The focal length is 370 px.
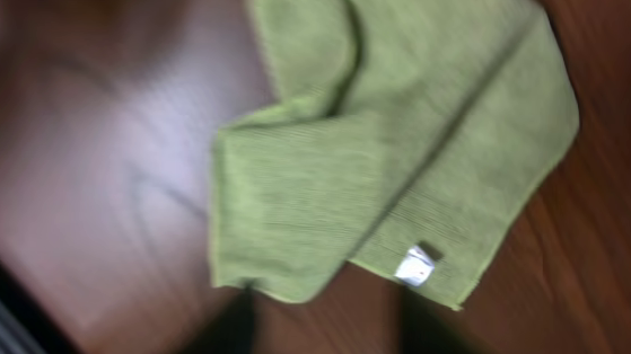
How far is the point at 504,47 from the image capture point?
0.774 ft

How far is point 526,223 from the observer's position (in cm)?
26.3

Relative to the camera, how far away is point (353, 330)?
304 millimetres

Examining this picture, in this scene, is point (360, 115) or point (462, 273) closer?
point (360, 115)

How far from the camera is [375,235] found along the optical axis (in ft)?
0.916

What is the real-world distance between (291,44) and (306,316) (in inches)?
8.45

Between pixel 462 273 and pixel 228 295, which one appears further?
pixel 228 295

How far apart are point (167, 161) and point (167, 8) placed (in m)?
0.112

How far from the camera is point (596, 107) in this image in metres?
0.238

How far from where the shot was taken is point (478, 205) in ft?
0.865

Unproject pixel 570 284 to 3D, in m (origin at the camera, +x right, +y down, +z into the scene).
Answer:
(0.192, 0.081, 0.270)

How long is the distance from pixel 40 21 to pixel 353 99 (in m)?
0.241

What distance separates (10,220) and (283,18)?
293mm

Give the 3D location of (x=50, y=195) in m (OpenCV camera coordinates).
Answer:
(-0.223, 0.016, 0.310)

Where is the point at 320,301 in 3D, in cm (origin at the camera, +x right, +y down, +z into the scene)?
(0.4, 10.2, 30.1)

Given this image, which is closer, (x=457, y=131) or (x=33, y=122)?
(x=457, y=131)

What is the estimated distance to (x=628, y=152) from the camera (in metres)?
0.242

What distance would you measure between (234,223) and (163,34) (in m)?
0.150

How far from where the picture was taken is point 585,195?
253 millimetres

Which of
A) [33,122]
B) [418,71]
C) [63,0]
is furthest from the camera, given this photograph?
[33,122]

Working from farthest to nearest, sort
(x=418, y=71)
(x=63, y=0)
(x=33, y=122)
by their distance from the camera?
(x=33, y=122) → (x=63, y=0) → (x=418, y=71)

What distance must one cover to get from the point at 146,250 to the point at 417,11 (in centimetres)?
28.0

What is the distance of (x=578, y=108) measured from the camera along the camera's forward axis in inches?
9.42
